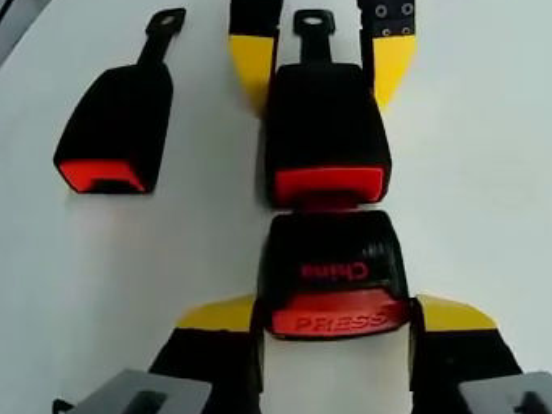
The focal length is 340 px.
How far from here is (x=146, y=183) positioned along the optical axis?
0.16 metres

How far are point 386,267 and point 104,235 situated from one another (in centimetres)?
13.2

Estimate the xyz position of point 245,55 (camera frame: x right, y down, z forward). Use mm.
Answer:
(-16, -69, 147)

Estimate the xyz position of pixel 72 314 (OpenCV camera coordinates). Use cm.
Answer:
(-10.0, 5.5, 14.0)

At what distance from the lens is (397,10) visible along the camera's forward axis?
127 millimetres

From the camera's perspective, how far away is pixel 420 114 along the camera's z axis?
17.7 cm

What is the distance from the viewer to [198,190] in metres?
0.17

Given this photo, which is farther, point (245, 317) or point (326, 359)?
point (326, 359)

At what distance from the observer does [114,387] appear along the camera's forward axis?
62 mm

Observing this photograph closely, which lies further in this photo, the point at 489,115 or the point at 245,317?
the point at 489,115

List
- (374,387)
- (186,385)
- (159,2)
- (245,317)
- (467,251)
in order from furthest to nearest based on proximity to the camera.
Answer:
1. (159,2)
2. (467,251)
3. (374,387)
4. (245,317)
5. (186,385)

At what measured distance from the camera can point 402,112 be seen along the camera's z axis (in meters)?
0.18

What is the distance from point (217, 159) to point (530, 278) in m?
0.17

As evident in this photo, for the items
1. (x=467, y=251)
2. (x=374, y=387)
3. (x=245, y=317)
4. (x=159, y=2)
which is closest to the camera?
(x=245, y=317)

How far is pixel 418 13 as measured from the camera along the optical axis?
220 millimetres

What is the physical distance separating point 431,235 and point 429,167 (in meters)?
0.04

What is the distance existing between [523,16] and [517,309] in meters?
0.27

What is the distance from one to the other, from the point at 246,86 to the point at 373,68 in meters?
0.06

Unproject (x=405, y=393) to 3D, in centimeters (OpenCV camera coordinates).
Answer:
(4.8, 7.8, 11.7)

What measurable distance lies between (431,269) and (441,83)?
0.12 meters

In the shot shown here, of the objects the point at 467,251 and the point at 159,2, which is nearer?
the point at 467,251

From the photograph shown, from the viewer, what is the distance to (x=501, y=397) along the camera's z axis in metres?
0.05

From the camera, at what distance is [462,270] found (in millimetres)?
137
